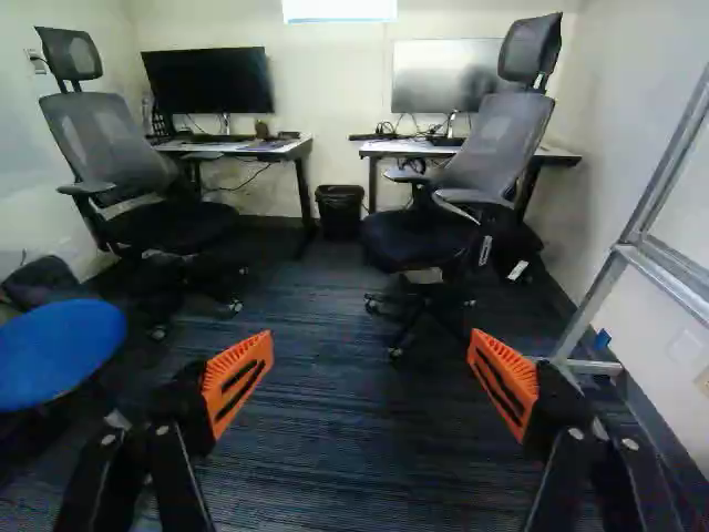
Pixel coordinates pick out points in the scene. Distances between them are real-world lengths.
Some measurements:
**Next, the distance between point (249, 14) and point (413, 494). Roughly is fine. Write numbers in words.**
two hundred sixty-eight centimetres

**What distance separates point (369, 36) from the camera? Roughly is fine. Write numbers in words.**
one hundred sixty-seven centimetres

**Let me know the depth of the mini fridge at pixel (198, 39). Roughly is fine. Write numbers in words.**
not in this picture

